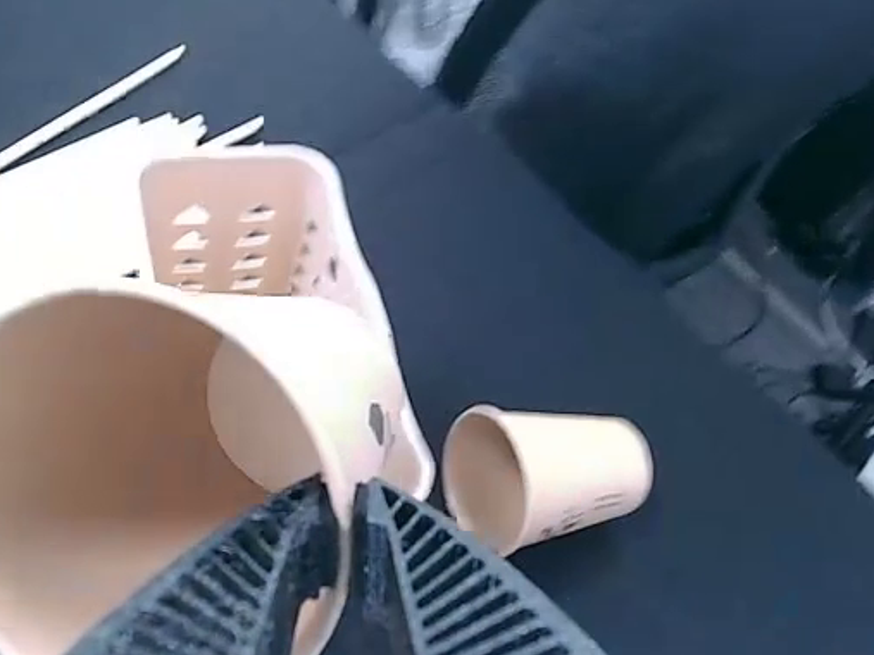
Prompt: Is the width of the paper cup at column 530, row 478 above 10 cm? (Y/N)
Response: N.

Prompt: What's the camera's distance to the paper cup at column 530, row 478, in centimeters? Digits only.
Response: 34.9

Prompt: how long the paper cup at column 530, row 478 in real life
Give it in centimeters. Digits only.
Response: 10.2

